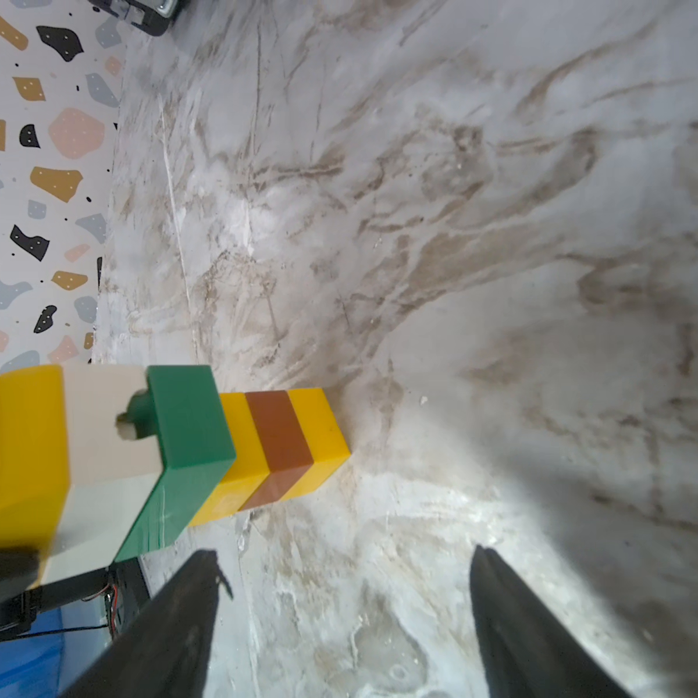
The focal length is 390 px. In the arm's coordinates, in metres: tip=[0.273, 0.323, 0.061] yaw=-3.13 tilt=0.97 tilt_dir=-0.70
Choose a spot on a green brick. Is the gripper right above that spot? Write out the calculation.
Green brick: pixel (177, 413)
Where the gripper would land: (453, 527)
Offset right in the picture ≈ -0.042 m
Offset up in the picture ≈ 0.034 m
Picture right, in the arm's axes = (cos(yaw), sin(yaw)) = (cos(-3.13), sin(-3.13)) = (-1.000, -0.012)
Picture up, in the arm's axes = (-sin(yaw), cos(yaw)) = (0.012, -1.000)
Move = offset right × picture right + offset up × picture up = -0.042 × (-1.000, -0.012) + 0.034 × (0.012, -1.000) = (0.042, -0.033) m
Goal = tip + move = (0.273, 0.323) + (0.042, -0.033) = (0.315, 0.290) m
Distance to move = √(0.042² + (-0.033)²) = 0.053 m
Lined up (within 0.02 m)? 0.053 ≥ 0.02, so no
